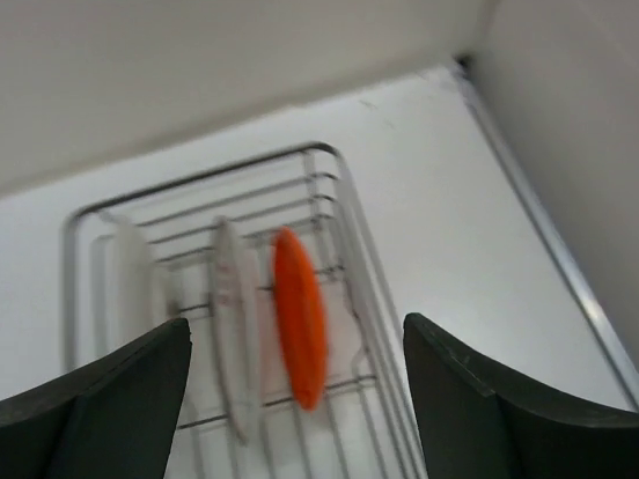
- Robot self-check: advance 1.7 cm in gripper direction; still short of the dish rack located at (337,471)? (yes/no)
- yes
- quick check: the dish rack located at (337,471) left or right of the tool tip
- Hmm, right.
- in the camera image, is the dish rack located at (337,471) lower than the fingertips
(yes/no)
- Yes.
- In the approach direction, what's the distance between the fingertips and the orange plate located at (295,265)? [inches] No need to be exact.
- Approx. 5 in.
